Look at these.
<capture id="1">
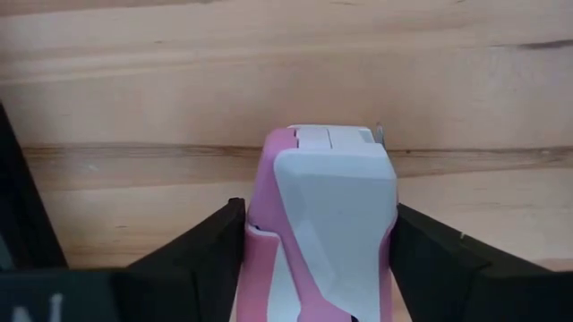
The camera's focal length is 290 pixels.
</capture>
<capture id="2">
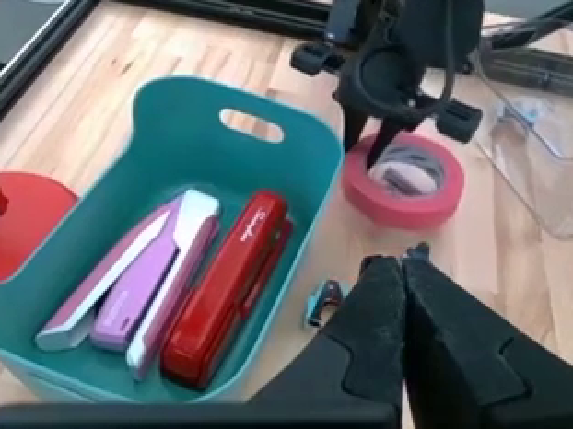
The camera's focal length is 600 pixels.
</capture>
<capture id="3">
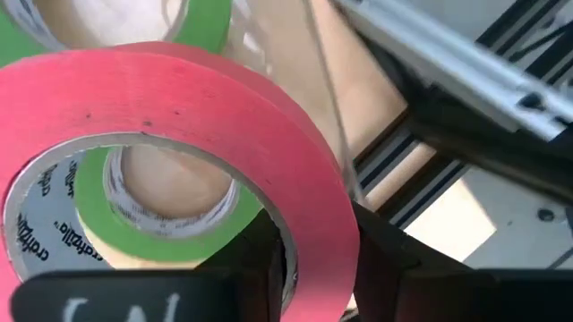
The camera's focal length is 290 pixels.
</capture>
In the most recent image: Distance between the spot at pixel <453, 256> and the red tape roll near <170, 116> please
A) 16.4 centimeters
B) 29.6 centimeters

B

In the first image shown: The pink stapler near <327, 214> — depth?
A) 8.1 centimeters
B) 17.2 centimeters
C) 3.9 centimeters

A

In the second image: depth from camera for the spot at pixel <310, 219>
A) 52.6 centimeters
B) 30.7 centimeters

A

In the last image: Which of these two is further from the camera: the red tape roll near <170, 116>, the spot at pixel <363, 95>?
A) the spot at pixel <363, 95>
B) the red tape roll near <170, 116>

A

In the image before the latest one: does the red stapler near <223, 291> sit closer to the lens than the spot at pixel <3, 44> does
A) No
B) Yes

B

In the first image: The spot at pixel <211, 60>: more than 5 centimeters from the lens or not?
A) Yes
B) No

A

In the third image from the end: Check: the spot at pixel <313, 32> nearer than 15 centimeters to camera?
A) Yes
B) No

A

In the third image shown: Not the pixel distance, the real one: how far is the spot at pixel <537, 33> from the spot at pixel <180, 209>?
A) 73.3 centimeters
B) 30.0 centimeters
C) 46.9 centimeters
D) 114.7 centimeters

B

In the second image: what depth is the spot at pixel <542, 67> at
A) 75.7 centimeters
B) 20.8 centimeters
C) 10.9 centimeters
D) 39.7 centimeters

A

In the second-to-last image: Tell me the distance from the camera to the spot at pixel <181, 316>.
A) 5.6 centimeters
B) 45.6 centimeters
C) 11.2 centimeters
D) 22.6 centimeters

B

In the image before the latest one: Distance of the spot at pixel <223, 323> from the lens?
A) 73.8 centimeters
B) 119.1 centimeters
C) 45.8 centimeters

C

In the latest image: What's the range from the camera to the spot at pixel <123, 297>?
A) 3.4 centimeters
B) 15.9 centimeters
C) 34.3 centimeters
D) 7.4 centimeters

A

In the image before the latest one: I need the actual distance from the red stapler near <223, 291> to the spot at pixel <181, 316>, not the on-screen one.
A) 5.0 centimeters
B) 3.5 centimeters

B

